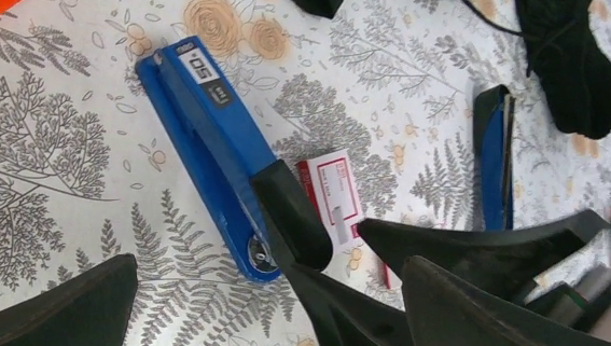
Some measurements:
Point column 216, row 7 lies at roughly 30 centimetres from the camera.
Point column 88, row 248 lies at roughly 23 centimetres from the camera.
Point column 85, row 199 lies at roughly 23 centimetres from the camera.
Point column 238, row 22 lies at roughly 31 centimetres from the camera.
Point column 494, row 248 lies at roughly 21 centimetres from the camera.
